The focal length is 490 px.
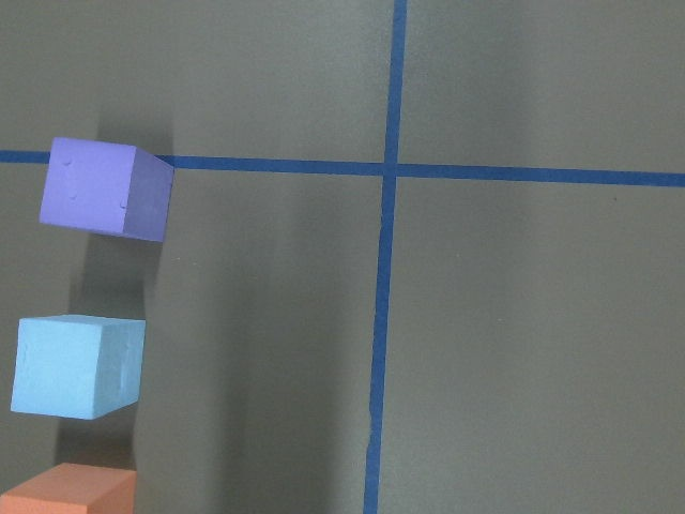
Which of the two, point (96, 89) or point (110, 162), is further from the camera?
point (96, 89)

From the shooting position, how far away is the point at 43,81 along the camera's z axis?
40.8 centimetres

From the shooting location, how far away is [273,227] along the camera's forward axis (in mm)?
381

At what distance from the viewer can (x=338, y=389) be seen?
0.367 metres

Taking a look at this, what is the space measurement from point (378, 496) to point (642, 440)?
19.0 centimetres

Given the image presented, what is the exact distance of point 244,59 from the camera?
0.394 meters

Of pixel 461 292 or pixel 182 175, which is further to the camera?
pixel 182 175

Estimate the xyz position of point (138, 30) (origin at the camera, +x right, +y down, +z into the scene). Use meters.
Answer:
(-0.168, -0.184, 0.404)

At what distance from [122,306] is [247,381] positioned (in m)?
0.116

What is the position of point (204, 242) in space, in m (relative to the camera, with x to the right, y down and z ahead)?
(-0.107, -0.010, 0.385)

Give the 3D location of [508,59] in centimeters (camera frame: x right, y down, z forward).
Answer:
(12.6, -14.9, 37.5)

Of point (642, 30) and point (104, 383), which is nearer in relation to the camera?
point (104, 383)

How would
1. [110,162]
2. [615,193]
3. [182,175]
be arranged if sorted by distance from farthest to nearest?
[182,175], [615,193], [110,162]

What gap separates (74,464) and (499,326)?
339mm

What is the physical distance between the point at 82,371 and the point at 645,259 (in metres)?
0.397

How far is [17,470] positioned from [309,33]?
41.4 cm

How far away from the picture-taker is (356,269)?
1.222ft

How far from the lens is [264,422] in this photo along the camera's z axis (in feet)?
1.213

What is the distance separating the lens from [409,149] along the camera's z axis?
37.6 cm

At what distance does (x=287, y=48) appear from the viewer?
1.285ft

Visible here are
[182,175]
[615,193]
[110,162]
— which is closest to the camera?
[110,162]

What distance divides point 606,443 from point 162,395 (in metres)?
0.327

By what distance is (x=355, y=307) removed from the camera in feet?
1.215
